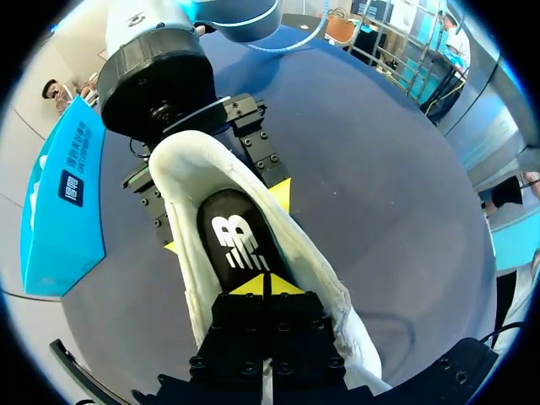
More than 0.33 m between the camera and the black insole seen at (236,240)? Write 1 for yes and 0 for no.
0

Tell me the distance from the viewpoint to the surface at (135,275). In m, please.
Roughly 0.174 m.

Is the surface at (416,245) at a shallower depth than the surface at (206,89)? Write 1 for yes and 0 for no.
0

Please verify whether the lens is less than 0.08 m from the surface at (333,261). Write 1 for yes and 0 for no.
0

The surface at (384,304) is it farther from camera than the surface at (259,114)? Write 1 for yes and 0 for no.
1

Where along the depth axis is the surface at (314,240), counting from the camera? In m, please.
Roughly 0.177 m.

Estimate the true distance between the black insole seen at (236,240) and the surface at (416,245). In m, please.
Roughly 0.213 m.

